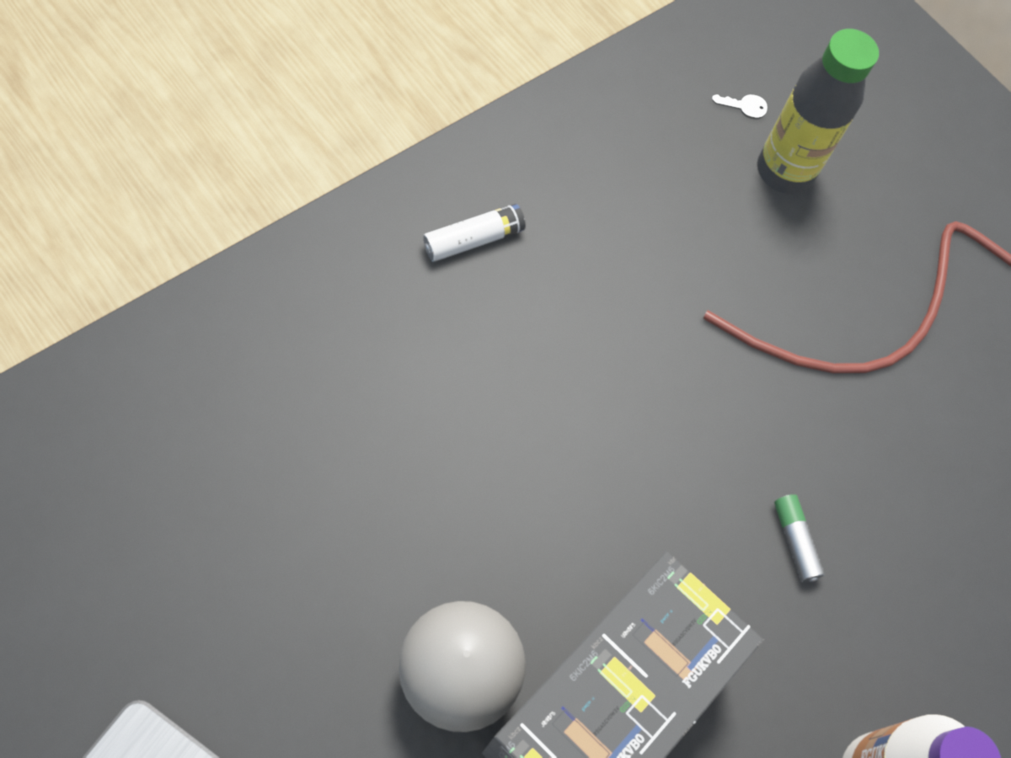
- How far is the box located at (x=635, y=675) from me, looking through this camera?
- 56.6cm.
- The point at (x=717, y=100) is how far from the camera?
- 80.9cm.
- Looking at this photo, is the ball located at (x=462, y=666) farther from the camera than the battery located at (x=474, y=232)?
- No.
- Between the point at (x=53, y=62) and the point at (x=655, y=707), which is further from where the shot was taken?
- The point at (x=53, y=62).
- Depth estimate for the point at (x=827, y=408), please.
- 72.1cm.
